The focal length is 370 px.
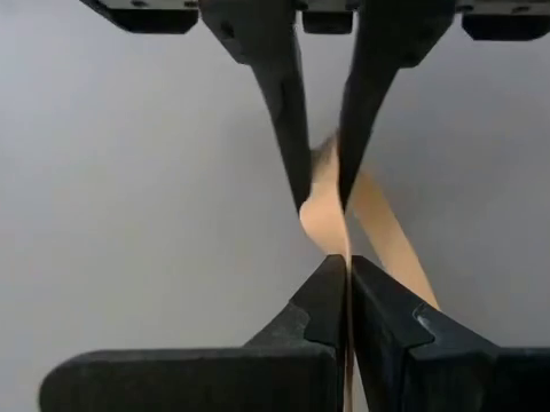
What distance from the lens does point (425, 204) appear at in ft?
0.59

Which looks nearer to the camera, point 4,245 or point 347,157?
point 347,157

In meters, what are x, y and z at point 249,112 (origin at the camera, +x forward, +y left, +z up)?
(0.231, 0.015, 0.057)

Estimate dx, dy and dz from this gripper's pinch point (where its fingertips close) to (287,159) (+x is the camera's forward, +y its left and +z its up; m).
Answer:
(0.026, 0.016, 0.037)

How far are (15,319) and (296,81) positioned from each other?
0.17 metres

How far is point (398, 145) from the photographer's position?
200 mm

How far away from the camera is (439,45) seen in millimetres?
234

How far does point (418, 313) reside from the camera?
0.07 metres

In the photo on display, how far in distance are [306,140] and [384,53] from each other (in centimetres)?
3.9

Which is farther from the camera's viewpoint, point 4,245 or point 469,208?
point 4,245

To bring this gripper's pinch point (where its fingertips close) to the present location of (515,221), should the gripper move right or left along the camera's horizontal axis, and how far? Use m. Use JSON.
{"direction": "right", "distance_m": 0.094}

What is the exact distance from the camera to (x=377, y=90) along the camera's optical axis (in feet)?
0.41

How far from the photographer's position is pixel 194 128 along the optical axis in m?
0.23

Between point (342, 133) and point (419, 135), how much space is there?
9.3 cm

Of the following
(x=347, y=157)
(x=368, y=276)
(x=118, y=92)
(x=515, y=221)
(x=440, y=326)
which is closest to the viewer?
(x=440, y=326)

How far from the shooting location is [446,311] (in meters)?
0.15

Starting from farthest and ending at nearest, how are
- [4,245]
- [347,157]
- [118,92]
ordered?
[118,92], [4,245], [347,157]

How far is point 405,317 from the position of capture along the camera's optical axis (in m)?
0.07

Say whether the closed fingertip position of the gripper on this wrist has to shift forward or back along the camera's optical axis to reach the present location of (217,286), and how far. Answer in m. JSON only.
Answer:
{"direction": "forward", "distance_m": 0.070}

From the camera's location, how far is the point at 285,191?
0.649ft

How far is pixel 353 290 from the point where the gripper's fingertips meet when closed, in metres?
0.02

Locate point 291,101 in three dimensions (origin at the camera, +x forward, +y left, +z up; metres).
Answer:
(0.129, -0.006, 0.036)

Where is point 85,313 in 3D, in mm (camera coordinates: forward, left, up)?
(183, 89, -51)

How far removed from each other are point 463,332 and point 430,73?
204mm

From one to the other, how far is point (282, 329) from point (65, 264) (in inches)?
6.77

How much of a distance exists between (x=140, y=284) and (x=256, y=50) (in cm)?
12.3

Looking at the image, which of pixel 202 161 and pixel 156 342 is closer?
pixel 156 342
